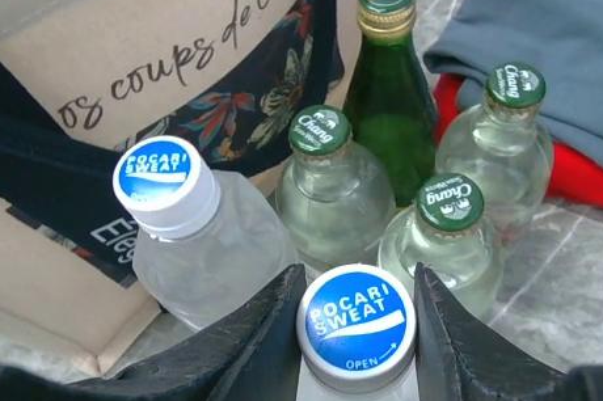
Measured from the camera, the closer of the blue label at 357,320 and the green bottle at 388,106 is the blue label.
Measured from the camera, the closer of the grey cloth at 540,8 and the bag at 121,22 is the bag.
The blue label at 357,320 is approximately 0.024 m in width.
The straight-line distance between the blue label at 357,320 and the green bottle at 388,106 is 0.180 m.
